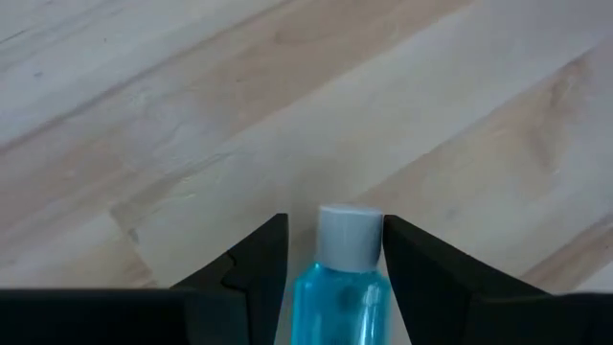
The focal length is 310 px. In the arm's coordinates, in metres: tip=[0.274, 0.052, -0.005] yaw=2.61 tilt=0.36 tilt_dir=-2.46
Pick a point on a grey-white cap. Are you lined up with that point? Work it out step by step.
Grey-white cap: at (350, 228)
Spot straight below the gripper: (336, 226)
Offset right in the image ≈ 0.001 m
Offset up in the image ≈ 0.002 m
Image right, in the arm's axes = (cos(yaw), sin(yaw)) = (cos(2.61), sin(2.61)) = (-0.862, 0.507)
Image up, in the arm's axes = (-sin(yaw), cos(yaw)) = (-0.507, -0.862)
Move = offset right * image right + offset up * image up = 0.001 * (-0.862, 0.507) + 0.002 * (-0.507, -0.862) = (-0.002, -0.001) m
Goal = tip + move = (0.274, 0.052) + (-0.002, -0.001) = (0.272, 0.051) m
Distance to move = sqrt((-0.002)^2 + (-0.001)^2) = 0.002 m
Lined up (within 0.02 m)? 0.002 < 0.02, so yes
